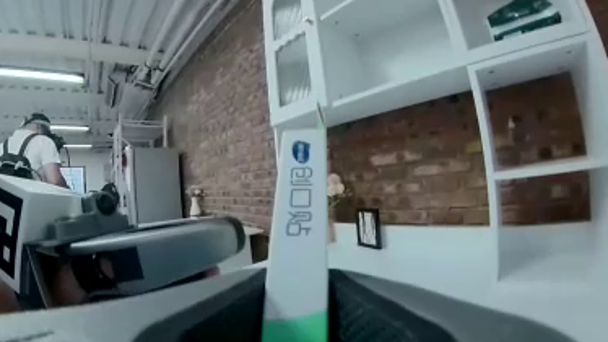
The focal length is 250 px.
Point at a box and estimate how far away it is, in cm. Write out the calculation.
Pixel: (296, 251)
Endpoints: (269, 249), (327, 249)
Span in pixels = 327 − 269 = 58 px
Physical span ≈ 2.4 cm
Depth = focal length × physical span / span in pixels = 250 × 2.4 / 58 = 10.3 cm
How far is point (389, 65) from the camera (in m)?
0.898
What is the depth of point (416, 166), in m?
0.895
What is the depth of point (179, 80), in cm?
300.3
